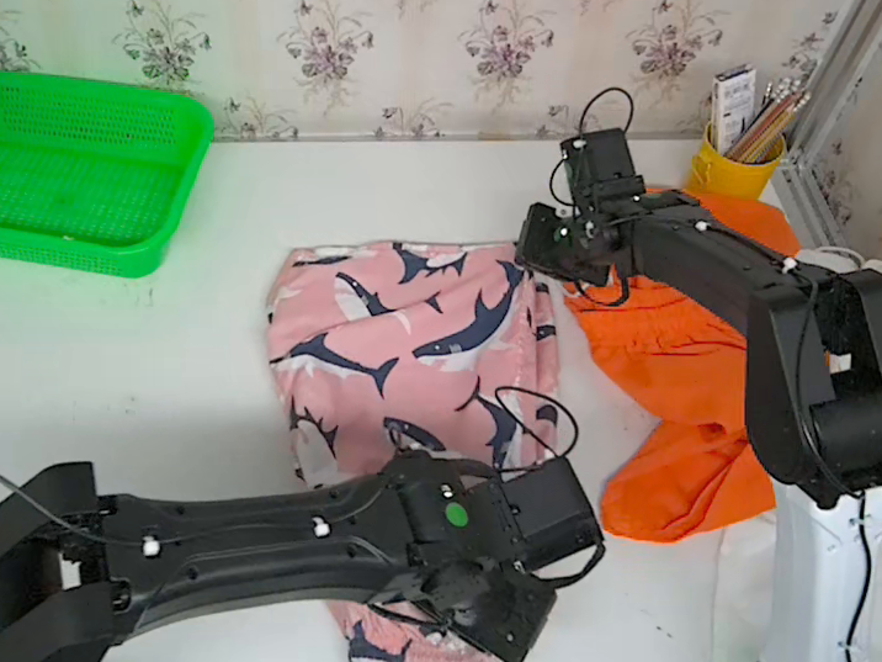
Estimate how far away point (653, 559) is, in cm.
88.2
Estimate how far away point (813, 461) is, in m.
0.561
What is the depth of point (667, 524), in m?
0.881
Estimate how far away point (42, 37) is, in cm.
115.8
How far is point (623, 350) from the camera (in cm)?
99.5
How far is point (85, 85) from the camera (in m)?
1.185
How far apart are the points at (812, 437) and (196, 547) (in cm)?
38.0
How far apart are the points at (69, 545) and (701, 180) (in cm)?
87.2
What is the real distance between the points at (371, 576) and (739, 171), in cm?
79.9
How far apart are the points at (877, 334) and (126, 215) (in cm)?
84.2
